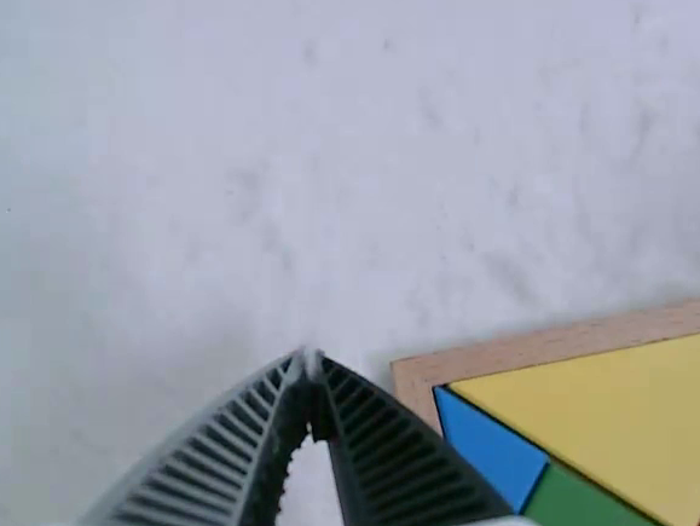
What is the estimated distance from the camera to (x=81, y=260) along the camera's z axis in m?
0.181

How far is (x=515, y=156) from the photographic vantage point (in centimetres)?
18.3

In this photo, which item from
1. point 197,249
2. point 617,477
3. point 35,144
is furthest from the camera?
point 35,144

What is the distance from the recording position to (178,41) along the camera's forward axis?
211mm

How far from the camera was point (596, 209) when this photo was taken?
173mm

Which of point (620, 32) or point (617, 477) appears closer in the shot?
point (617, 477)

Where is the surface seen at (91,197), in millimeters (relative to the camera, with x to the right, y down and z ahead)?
(-90, -23, 190)

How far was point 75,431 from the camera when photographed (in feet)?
0.528

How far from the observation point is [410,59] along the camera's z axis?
20.0 centimetres

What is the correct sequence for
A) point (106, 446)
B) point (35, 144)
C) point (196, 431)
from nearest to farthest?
point (196, 431), point (106, 446), point (35, 144)

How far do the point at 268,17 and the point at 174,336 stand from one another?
0.417ft

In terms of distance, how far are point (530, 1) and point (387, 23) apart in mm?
53

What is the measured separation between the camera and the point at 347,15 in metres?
0.209

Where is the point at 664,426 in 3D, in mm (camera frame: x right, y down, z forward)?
(81, 42, 141)

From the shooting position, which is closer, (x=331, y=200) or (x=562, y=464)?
(x=562, y=464)

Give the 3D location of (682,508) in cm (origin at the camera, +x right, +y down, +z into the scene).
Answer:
(8.1, 6.0, 13.4)

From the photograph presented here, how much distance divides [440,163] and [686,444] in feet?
0.347

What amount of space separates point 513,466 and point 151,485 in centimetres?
9.2

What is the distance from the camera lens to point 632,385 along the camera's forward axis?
5.74 inches

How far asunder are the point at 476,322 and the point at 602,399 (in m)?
0.039

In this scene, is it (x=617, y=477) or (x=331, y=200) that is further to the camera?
(x=331, y=200)

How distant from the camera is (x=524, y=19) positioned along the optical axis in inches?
7.95
